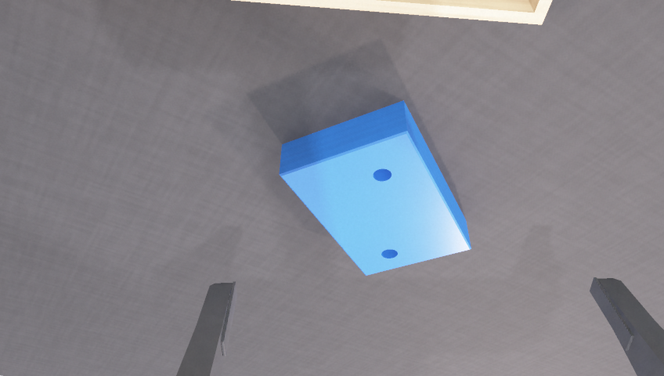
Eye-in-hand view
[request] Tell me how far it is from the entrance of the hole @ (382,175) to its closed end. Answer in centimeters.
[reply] 0.4 centimeters
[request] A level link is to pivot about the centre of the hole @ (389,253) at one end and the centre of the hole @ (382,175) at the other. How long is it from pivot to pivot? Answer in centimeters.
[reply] 4.2 centimeters
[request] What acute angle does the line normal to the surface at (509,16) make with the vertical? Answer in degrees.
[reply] 0°
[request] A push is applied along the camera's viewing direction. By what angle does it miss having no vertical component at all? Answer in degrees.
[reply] 40°
